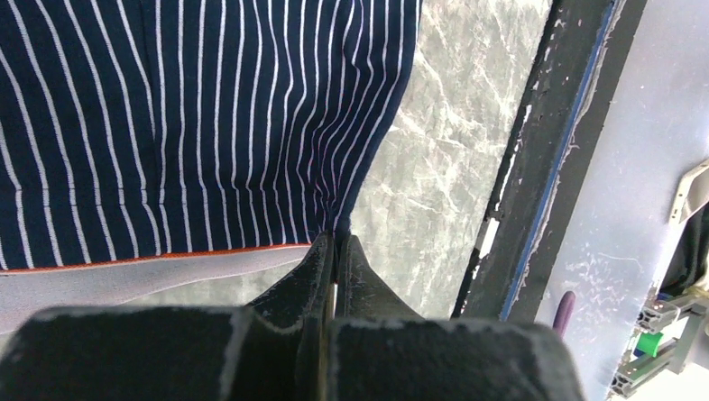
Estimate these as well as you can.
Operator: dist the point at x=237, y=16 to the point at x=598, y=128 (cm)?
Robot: 31.4cm
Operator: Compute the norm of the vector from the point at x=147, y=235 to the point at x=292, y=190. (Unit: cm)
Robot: 5.8cm
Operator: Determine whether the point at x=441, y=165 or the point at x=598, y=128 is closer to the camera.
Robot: The point at x=441, y=165
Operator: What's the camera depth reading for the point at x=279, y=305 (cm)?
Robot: 8.0cm
